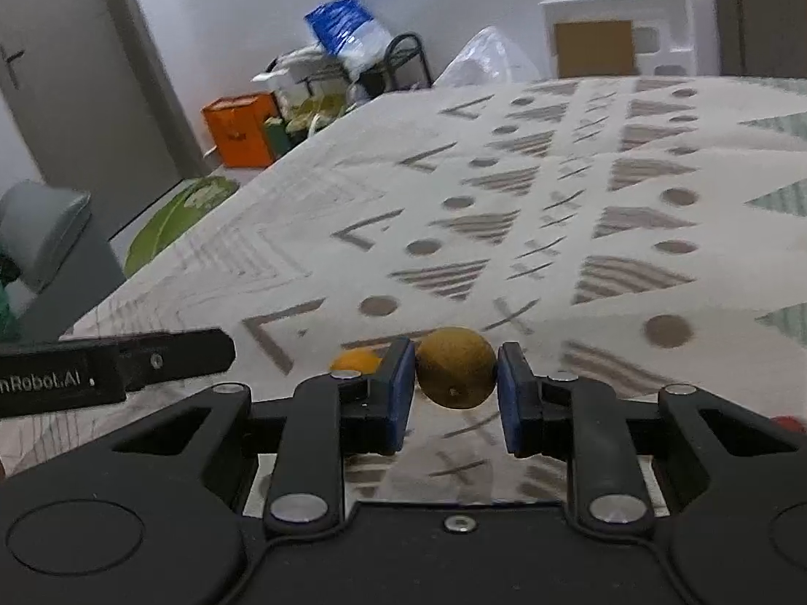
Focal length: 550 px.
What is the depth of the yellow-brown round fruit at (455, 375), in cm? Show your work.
True span: about 2.0 cm
Edge pixels: (455, 327), (455, 408)
Span in pixels = 408 - 327 = 81 px
Distance = focal length * true span / span in pixels = 550 * 2.0 / 81 = 13.6 cm
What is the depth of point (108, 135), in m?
2.240
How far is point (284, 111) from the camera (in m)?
2.088
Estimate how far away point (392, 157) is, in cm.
39.7
